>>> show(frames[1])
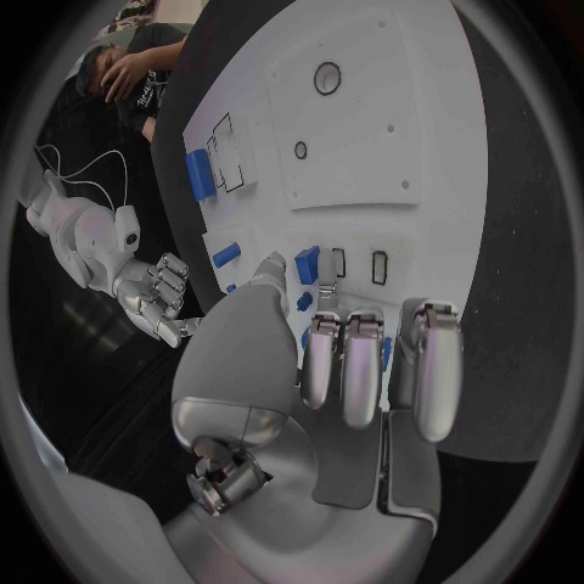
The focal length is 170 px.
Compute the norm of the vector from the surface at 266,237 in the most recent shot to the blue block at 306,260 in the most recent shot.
8.3 centimetres
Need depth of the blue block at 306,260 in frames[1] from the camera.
12.9 centimetres
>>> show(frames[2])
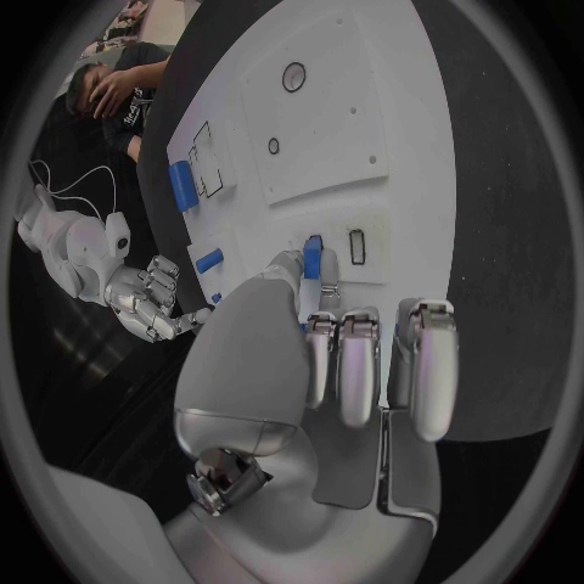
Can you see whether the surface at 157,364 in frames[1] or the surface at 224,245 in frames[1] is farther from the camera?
the surface at 157,364 in frames[1]
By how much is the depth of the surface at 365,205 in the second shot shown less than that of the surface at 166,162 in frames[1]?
21.4 centimetres
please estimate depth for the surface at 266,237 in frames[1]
19.3 centimetres
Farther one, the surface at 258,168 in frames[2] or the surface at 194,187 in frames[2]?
the surface at 194,187 in frames[2]
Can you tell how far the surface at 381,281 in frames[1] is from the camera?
12.3 centimetres
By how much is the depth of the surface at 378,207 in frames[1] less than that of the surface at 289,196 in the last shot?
2.7 centimetres
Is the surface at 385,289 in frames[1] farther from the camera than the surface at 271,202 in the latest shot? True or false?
false
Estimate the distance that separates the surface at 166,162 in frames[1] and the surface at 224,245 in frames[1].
35.2 centimetres
